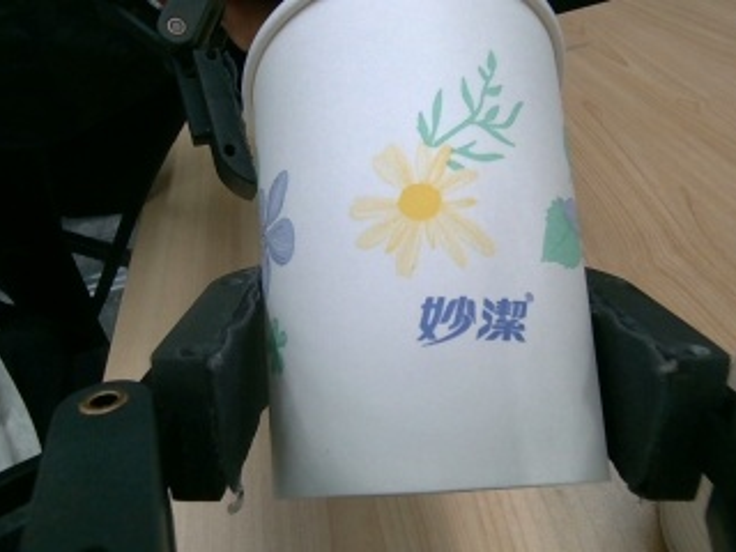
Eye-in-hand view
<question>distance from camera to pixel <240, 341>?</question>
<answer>7.7 cm</answer>
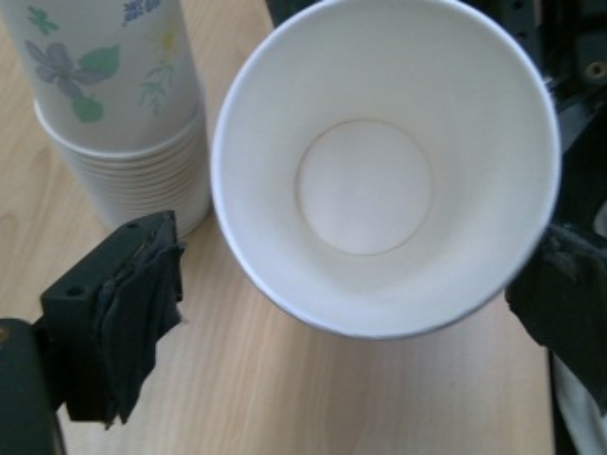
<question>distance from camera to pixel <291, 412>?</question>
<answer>22.7 cm</answer>
